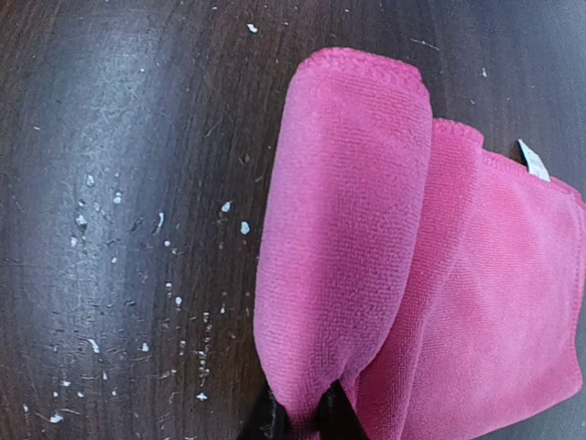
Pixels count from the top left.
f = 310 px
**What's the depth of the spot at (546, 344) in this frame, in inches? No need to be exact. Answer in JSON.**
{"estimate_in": 6}

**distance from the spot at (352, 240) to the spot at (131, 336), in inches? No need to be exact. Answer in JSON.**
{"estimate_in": 3}

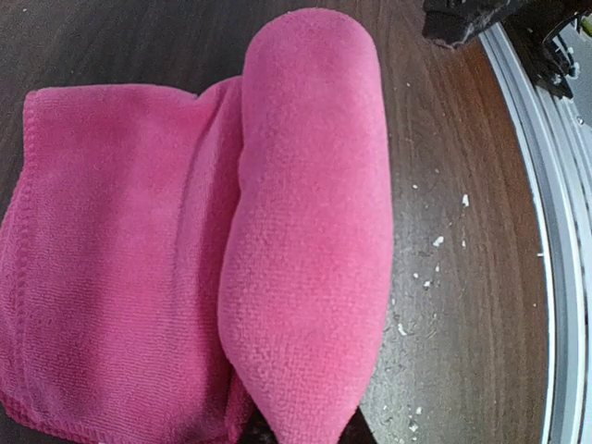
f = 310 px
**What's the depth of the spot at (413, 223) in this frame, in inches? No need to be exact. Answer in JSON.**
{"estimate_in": 6}

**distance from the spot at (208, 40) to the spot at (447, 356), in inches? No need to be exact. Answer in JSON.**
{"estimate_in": 8}

